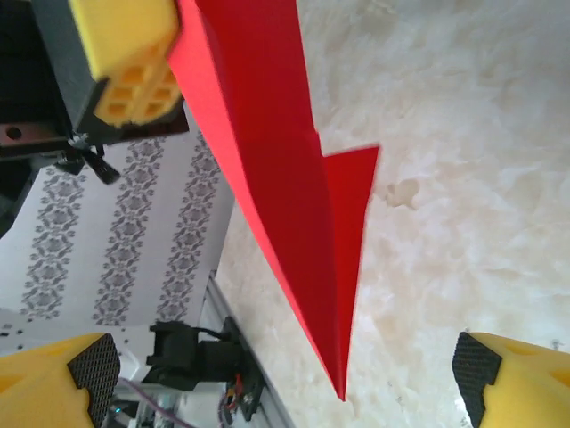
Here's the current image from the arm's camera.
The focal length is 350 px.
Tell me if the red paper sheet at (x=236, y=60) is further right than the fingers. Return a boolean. False
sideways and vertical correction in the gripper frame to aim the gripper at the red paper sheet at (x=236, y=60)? Left 1.6 cm, then up 6.9 cm
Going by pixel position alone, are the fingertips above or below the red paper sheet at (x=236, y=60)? Below
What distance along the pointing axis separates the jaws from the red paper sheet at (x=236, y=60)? About 5.8 cm
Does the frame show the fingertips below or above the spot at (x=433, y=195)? Below
